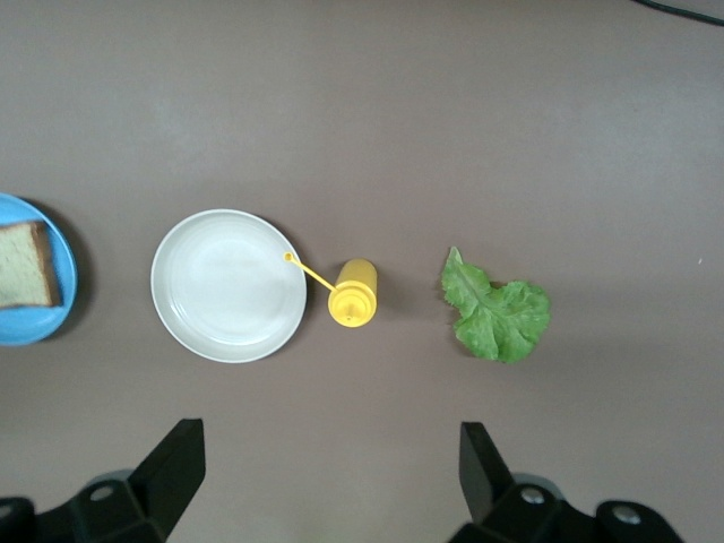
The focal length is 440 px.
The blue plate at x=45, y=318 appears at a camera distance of 0.58 m.
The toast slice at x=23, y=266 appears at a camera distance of 0.55 m.
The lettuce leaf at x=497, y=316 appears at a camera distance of 0.56 m.
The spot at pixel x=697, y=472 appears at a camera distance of 0.61 m.
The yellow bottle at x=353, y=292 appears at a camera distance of 0.42 m.
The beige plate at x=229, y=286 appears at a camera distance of 0.57 m.
